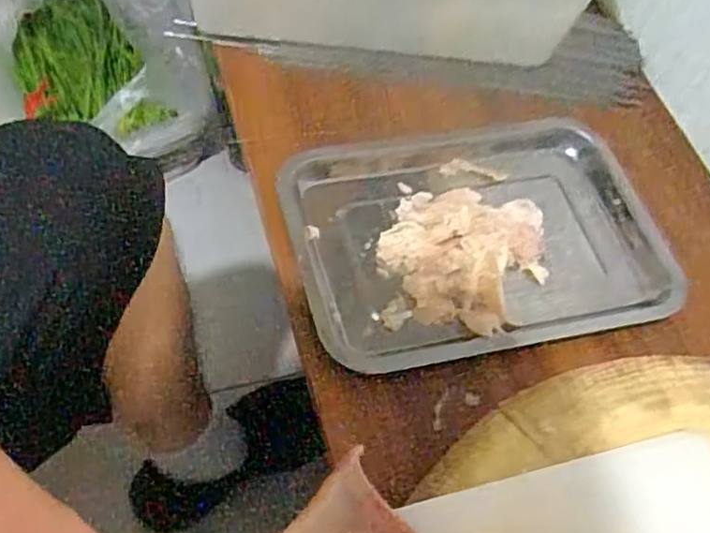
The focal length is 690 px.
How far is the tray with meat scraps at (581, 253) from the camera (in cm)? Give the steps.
Endpoints: (302, 284), (650, 215)
Actual size ≈ 30.2 cm
Size in pixels = √((650 − 302)² + (284 − 215)²) = 355 px
Depth = focal length × actual size ÷ size in pixels = 690 × 30.2 ÷ 355 = 58.7 cm
